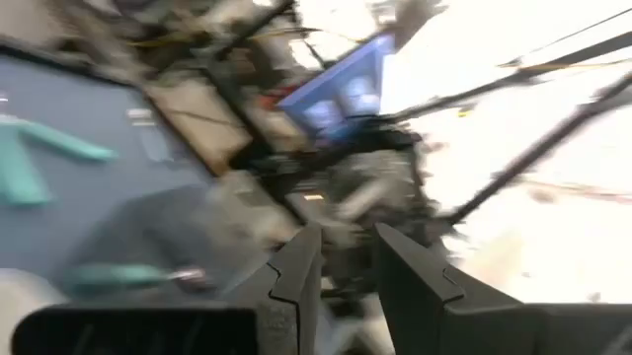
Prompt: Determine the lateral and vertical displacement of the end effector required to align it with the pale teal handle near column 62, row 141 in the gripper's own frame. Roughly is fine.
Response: Left: 32 cm / down: 3 cm

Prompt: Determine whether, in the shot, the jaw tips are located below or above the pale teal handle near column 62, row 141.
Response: Below

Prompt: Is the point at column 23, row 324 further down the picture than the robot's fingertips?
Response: Yes

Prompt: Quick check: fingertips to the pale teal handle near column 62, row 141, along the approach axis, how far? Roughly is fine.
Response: About 28 cm

